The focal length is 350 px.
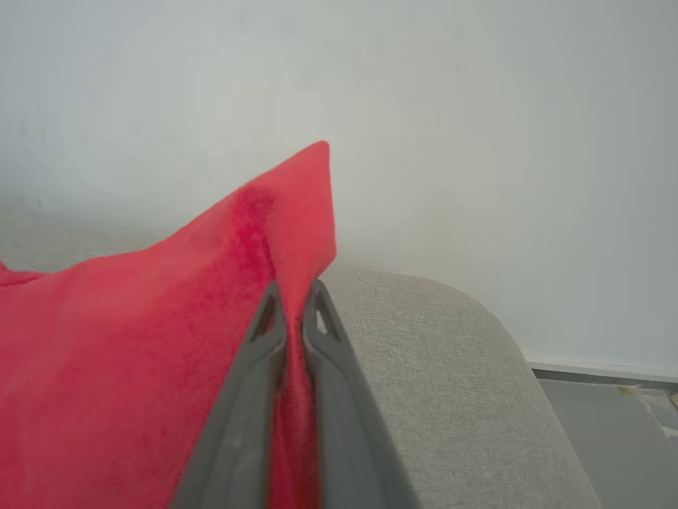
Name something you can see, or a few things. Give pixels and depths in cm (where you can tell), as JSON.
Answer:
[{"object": "red garment", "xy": [67, 367]}, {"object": "pale wall", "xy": [491, 141], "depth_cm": 37.3}]

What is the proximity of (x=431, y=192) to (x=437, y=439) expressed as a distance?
270mm

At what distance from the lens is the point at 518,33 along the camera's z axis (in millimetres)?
317

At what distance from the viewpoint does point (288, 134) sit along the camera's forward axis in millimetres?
348

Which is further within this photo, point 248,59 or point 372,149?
point 372,149

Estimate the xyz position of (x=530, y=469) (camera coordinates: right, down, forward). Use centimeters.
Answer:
(12.1, 13.5, 21.3)

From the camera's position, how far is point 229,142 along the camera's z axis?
0.35 meters

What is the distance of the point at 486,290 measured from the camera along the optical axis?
0.51 metres

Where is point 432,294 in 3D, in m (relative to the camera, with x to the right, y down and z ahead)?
(0.090, 0.038, 0.339)

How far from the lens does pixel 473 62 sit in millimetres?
327

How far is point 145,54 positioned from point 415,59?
0.23 m

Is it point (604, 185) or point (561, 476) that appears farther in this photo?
point (604, 185)

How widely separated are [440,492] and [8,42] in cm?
46.9

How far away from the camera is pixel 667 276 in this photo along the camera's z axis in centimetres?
53.8

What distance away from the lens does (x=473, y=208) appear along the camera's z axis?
1.378 ft

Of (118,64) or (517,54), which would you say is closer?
(118,64)

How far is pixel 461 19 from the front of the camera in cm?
30.6

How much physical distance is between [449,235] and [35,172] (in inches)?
18.66
